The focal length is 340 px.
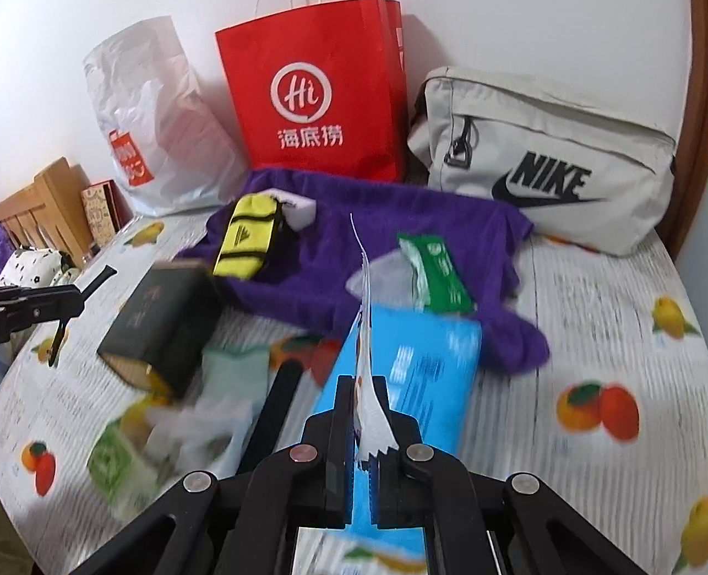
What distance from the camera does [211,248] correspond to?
369 millimetres

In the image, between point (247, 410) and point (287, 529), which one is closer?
point (287, 529)

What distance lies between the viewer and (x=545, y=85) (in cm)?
32.0

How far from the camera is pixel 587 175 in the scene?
0.982ft

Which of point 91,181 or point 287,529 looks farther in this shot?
point 91,181

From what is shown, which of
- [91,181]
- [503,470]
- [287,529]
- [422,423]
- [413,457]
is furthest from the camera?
[91,181]

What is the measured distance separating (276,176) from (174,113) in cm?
18.6

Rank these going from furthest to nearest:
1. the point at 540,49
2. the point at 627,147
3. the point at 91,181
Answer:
the point at 91,181
the point at 540,49
the point at 627,147

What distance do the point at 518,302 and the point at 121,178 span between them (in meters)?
0.624

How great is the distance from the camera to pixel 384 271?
327 millimetres

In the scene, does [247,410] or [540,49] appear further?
[540,49]

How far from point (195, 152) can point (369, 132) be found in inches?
10.15

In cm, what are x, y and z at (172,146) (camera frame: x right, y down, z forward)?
(-26.1, -20.4, 40.7)

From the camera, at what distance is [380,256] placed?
360mm

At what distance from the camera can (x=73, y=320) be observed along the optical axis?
363mm

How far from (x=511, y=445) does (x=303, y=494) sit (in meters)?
0.196

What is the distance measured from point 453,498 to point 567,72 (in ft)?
1.819

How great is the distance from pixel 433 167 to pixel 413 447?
0.381 m

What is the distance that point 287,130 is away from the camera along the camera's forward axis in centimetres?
43.0

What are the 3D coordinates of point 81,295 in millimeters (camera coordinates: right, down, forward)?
(-192, 4, 182)

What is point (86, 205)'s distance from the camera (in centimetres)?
76.0

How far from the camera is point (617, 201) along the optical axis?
0.967ft

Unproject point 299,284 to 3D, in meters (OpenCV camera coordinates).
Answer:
(-0.055, -0.003, 0.340)
